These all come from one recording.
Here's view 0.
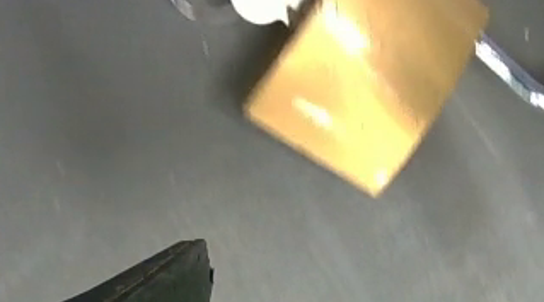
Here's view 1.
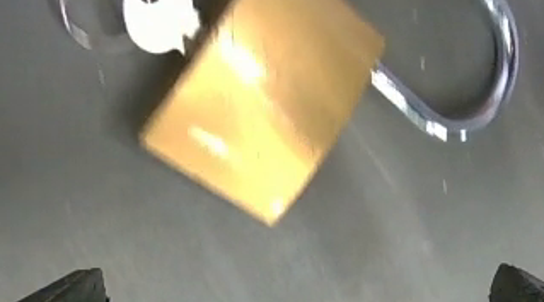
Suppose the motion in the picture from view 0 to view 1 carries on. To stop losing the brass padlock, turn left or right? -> Left.
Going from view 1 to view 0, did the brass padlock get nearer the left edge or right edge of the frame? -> Right edge.
